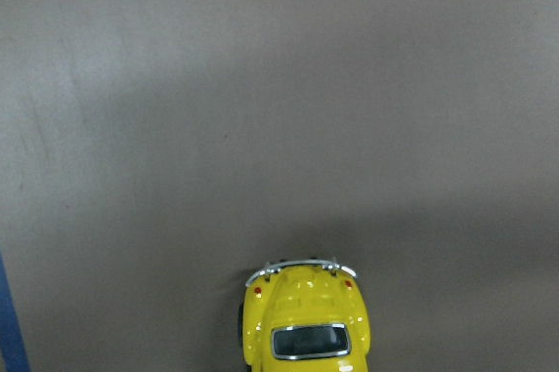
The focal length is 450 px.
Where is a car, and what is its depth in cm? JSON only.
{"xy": [303, 315], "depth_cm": 15.5}
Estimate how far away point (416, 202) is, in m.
0.177
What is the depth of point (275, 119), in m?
0.173
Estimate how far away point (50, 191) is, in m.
0.177
